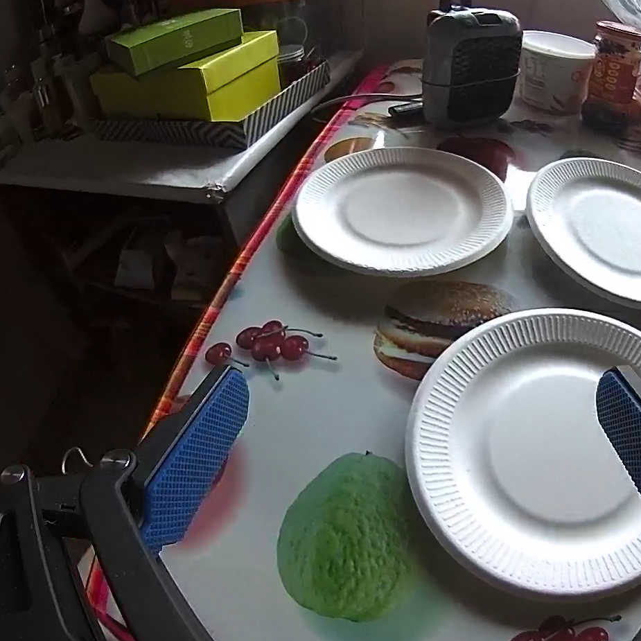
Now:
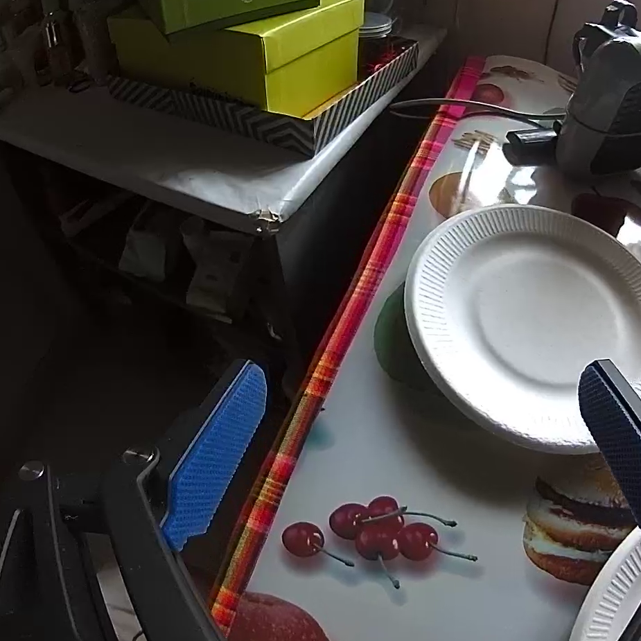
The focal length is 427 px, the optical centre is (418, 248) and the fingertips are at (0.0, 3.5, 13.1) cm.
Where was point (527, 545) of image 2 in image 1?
[377, 349]
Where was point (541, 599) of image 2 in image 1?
[388, 391]
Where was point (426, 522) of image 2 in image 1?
[300, 335]
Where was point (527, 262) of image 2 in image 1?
[388, 179]
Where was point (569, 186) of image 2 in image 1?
[437, 135]
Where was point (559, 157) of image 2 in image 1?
[426, 116]
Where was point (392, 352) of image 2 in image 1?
[290, 243]
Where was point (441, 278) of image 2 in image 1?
[320, 195]
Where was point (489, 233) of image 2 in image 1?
[359, 166]
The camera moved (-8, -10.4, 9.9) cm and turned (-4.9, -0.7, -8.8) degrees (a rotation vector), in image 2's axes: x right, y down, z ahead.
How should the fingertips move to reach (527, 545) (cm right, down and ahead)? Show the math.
In image 1: (377, 349)
Lens distortion: too large to triangulate
Estimated depth ≈ 16.0 cm
Right of the camera ≈ 5.1 cm
Down from the camera ≈ 13.9 cm
Offset = (right, down, depth) - fingertips = (5.1, 13.9, 16.0) - (0.0, 3.5, 13.1) = (5.1, 10.4, 2.9) cm
Between the fingers? no
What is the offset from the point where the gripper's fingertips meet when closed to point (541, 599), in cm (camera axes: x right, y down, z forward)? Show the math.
In image 1: (388, 391)
Lens distortion: too large to triangulate
Estimated depth ≈ 14.1 cm
Right of the camera ≈ 5.7 cm
Down from the camera ≈ 16.2 cm
Offset = (right, down, depth) - fingertips = (5.7, 16.2, 14.1) - (0.0, 3.5, 13.1) = (5.7, 12.7, 1.0) cm
Between the fingers? no
